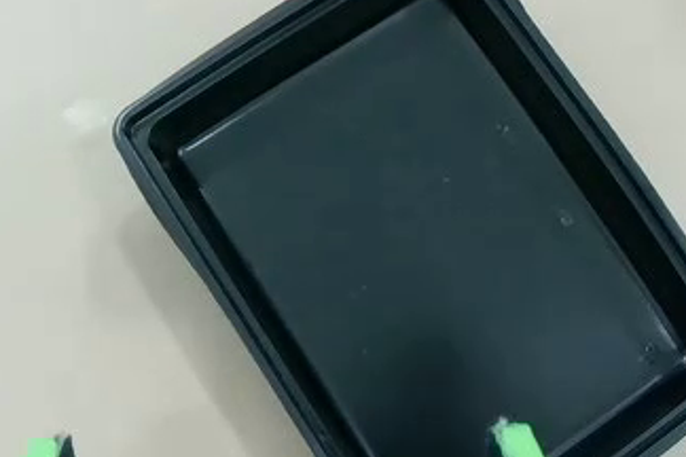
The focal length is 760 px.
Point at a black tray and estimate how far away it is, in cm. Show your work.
Position in the image: (439, 254)
Endpoints: (261, 367), (612, 139)
Size in pixels = √((612 − 261)² + (367 − 139)²) = 419 px
Actual size ≈ 13.3 cm
Distance = focal length × actual size / size in pixels = 760 × 13.3 / 419 = 24.1 cm
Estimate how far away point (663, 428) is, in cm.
21.5
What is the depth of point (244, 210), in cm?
27.0
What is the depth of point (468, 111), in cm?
26.6
